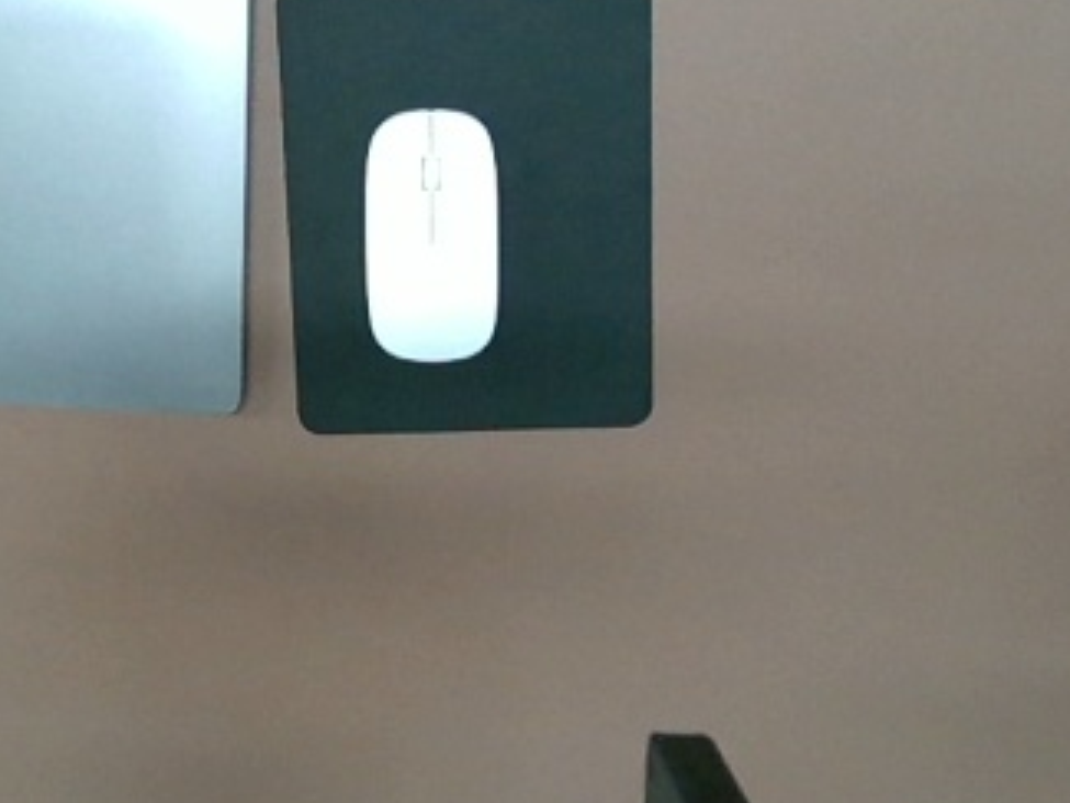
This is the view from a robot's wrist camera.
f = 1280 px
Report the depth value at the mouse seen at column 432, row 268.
It's 57.7 cm away.

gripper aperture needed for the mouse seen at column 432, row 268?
About 5.9 cm across.

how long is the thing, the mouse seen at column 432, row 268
About 11.5 cm, I think.

